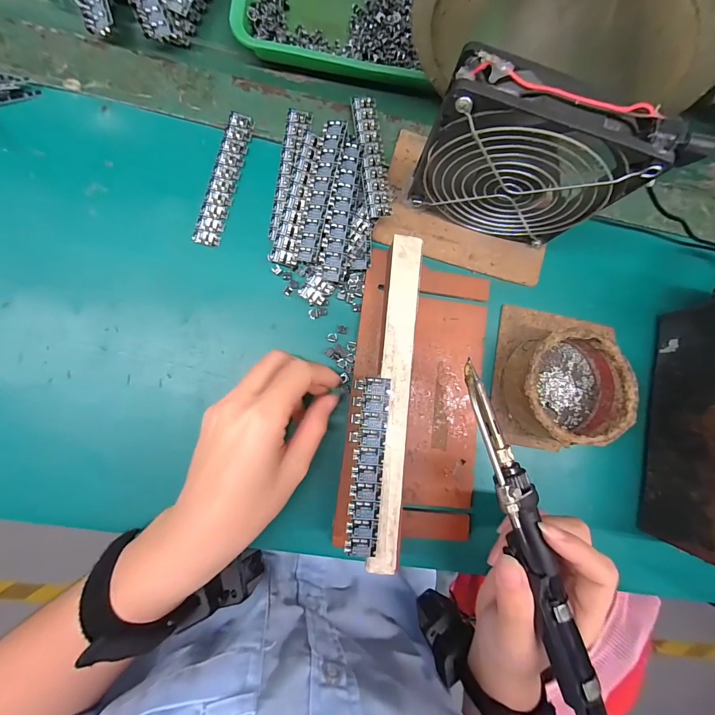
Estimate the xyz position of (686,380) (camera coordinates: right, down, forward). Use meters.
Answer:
(0.250, 0.017, 0.248)

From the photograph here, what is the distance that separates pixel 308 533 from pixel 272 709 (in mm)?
99

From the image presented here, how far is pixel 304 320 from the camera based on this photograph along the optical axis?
26.4 centimetres

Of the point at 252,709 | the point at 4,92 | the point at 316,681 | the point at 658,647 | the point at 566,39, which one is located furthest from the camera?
the point at 658,647

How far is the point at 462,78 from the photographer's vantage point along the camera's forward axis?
0.155 metres

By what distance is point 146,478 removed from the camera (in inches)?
9.80

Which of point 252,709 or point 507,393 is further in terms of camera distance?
point 507,393

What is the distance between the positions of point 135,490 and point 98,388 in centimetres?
7.6

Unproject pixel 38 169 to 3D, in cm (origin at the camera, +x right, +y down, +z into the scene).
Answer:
(-23.3, -13.9, 26.0)

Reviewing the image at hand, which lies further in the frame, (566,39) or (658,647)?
(658,647)

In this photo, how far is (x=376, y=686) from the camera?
0.219 meters

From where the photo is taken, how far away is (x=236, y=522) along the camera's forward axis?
0.612ft

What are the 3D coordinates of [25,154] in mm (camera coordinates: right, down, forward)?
(-244, -151, 262)

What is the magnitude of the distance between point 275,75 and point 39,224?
21.5cm

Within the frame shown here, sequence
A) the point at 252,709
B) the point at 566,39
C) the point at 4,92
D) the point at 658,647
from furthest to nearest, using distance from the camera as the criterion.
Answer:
the point at 658,647 > the point at 4,92 > the point at 566,39 > the point at 252,709

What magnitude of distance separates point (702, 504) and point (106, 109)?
514 millimetres

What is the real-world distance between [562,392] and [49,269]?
390mm

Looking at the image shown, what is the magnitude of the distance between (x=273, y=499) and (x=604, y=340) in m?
0.247

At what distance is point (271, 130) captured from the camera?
270 mm

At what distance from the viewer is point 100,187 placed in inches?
10.39

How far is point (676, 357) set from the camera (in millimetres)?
259

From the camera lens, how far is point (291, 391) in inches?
7.90
